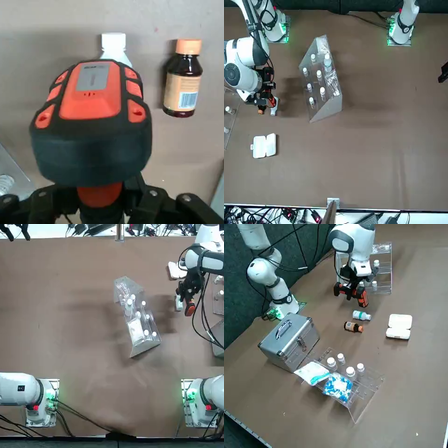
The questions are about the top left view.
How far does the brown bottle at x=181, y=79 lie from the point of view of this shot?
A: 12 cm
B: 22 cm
B
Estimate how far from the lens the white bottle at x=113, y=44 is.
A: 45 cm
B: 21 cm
B
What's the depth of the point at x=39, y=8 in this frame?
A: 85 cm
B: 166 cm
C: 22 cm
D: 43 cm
C
